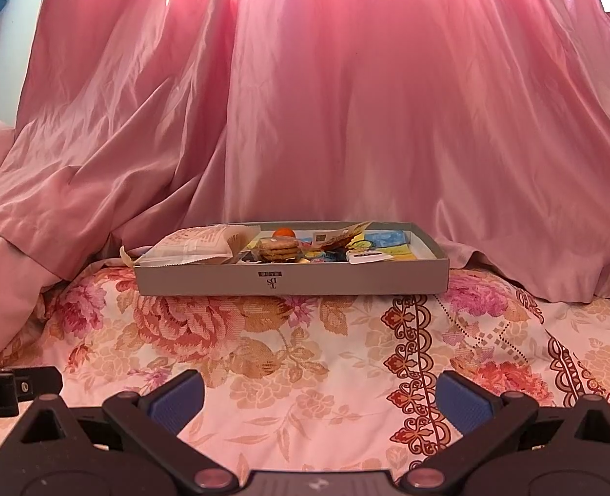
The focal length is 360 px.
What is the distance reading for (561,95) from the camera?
18.03 inches

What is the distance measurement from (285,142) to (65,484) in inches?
22.19

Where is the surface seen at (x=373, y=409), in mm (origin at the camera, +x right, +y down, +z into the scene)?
(58, 137, 282)

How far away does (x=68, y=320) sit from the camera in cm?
40.8

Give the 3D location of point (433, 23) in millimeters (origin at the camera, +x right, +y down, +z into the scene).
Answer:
(236, -438, 566)

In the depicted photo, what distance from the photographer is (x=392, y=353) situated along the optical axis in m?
0.344

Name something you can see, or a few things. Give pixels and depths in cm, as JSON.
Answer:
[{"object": "large white packet", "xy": [198, 245], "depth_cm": 35.3}, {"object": "floral bedspread", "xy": [317, 338], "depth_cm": 36.3}, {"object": "pink sheet", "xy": [366, 118], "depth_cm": 59.0}]

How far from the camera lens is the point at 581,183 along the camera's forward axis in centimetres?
45.9

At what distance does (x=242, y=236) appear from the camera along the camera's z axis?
42.2 cm

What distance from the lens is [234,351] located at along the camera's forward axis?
0.368m

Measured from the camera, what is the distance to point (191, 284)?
14.52 inches

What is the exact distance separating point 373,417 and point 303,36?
550 mm

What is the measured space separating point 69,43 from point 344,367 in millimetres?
912

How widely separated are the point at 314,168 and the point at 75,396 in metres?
0.473

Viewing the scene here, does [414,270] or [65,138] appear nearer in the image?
[414,270]

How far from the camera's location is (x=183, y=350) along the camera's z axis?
0.376 m

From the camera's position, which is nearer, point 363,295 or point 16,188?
point 363,295
